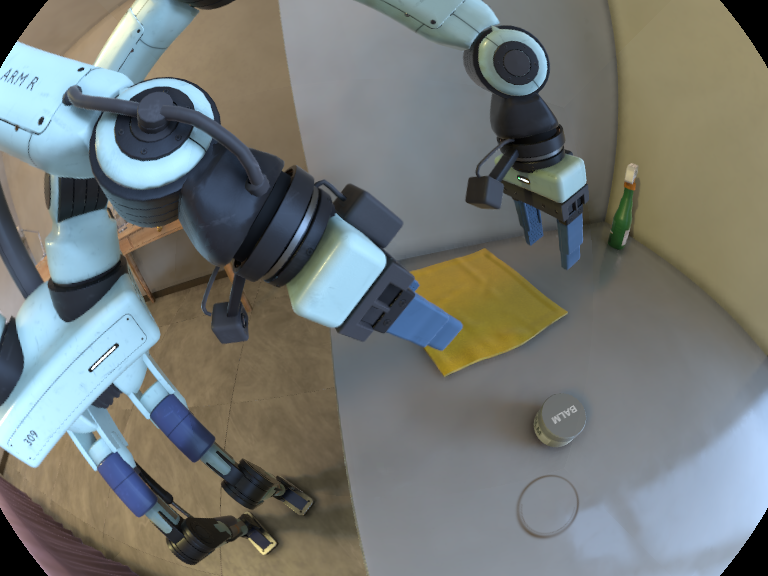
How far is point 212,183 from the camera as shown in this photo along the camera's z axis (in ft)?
0.299

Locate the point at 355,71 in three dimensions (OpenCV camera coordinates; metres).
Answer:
(-0.048, -0.365, 0.345)

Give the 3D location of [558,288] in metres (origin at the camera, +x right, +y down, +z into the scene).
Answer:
(0.326, 0.001, 0.425)

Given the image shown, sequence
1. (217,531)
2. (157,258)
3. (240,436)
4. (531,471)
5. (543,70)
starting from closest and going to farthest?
(543,70) < (531,471) < (217,531) < (240,436) < (157,258)

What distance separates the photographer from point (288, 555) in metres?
0.477

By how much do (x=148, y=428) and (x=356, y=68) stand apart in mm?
1622

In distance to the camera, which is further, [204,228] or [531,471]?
[531,471]

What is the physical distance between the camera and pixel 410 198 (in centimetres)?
50.0

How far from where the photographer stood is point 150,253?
163.2 centimetres

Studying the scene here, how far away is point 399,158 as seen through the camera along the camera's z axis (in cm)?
45.1

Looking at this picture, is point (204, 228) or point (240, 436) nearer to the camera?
point (204, 228)

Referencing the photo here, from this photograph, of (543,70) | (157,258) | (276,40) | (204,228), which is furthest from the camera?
(157,258)

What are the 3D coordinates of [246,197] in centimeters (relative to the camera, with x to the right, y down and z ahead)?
(-6.0, -4.0, 10.1)

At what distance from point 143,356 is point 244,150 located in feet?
1.614

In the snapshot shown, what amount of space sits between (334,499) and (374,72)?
42.76 inches

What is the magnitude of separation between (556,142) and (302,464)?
103.3 cm

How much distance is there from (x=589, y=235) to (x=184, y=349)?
1.985m

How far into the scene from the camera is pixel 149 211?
8.5 centimetres

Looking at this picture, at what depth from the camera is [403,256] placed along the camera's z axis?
0.571m

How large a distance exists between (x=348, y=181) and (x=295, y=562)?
1.034 metres

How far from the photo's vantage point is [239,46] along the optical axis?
3.385ft

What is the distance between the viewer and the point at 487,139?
1.493 feet

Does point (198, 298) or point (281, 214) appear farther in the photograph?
point (198, 298)
